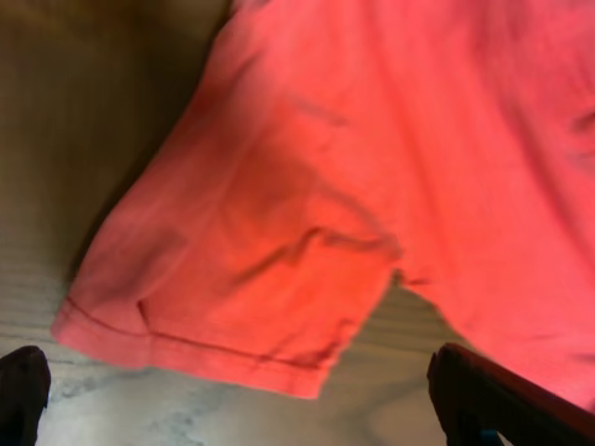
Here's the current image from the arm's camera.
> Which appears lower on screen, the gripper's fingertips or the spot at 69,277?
The gripper's fingertips
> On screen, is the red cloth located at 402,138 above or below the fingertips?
Above
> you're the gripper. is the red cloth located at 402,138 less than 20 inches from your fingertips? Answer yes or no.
Yes
